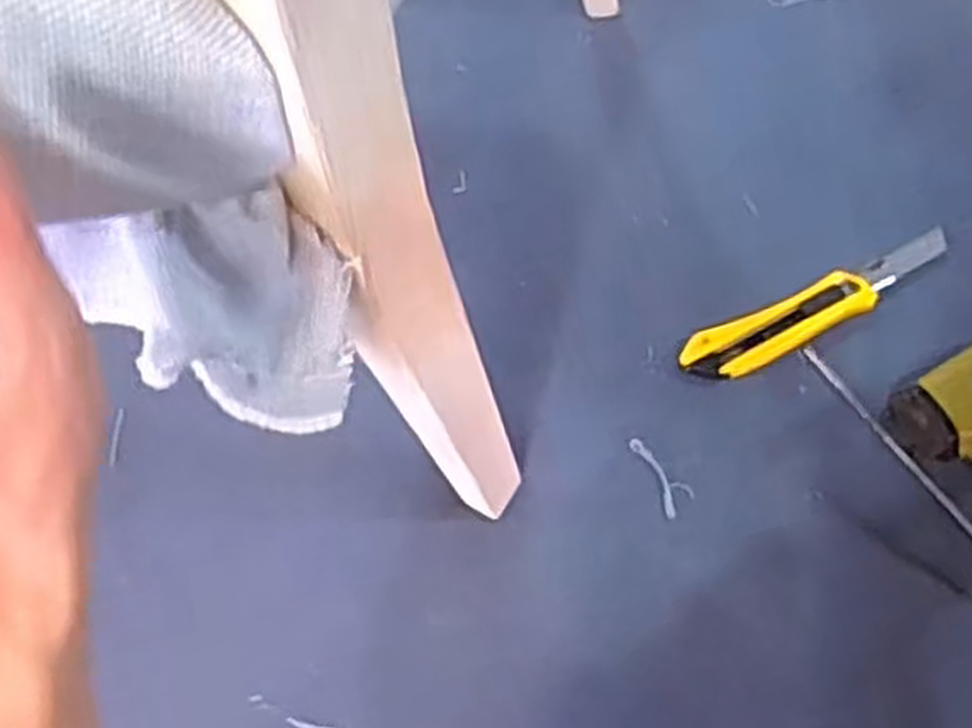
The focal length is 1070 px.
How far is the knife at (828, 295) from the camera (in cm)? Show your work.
Opposite edges: (681, 370), (946, 253)
Physical size across the view ≈ 19.5 cm
Size in pixels = √((946 − 681)² + (370 − 253)²) = 290 px
Depth = focal length × physical size / size in pixels = 1070 × 19.5 / 290 = 71.9 cm
